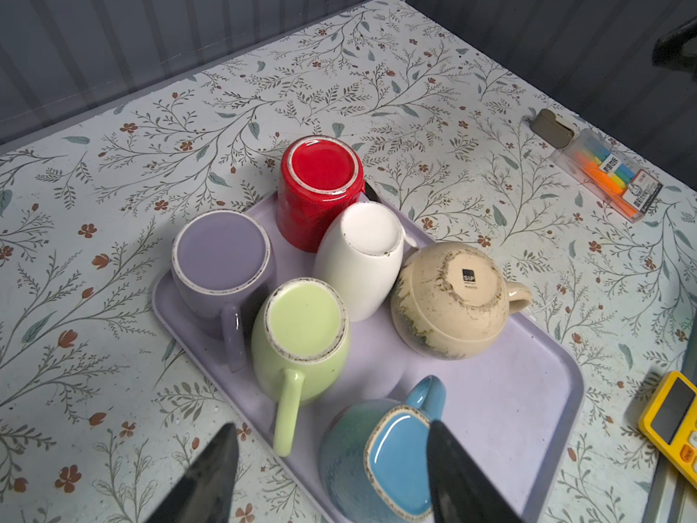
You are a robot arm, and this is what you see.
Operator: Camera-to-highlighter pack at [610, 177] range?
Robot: About 50.0 cm.
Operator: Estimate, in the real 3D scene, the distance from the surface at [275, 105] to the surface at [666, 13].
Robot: Roughly 58.8 cm in a straight line.
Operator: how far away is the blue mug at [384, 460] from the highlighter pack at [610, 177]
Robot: It's about 53.6 cm.
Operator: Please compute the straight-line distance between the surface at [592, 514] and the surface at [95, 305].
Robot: Looks like 48.8 cm.
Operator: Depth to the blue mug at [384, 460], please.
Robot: Close to 18.7 cm.
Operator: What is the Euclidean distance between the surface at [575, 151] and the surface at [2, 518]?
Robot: ~74.4 cm
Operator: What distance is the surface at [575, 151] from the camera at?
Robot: That's 51.3 cm.
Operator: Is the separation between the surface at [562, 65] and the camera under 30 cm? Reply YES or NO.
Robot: NO.
